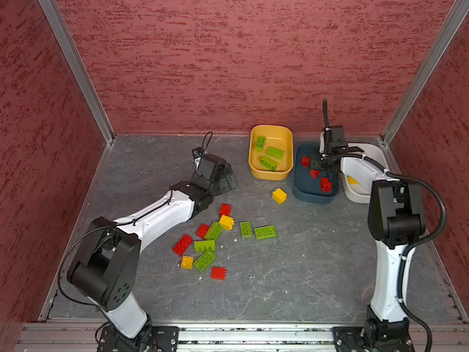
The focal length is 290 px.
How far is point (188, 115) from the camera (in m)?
1.198
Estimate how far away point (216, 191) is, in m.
0.775
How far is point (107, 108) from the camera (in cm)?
116.9
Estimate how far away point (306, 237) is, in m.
0.952
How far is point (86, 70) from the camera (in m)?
1.038
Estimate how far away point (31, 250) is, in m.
0.796
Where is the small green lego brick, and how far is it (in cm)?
(246, 228), 94.7 cm
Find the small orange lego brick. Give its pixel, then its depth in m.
(187, 262), 0.883 m
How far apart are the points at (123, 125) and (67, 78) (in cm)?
30.4
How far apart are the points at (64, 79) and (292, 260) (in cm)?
94.4
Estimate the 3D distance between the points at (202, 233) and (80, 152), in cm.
54.3
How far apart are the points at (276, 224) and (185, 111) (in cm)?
57.1
